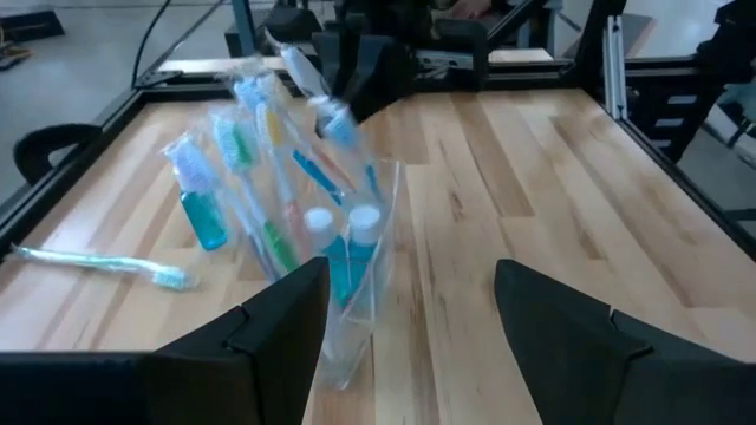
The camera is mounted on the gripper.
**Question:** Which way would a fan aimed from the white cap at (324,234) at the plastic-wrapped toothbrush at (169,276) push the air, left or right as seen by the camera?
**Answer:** Left.

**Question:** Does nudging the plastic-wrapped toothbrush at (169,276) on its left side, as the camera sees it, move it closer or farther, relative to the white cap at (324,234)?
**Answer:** Closer.

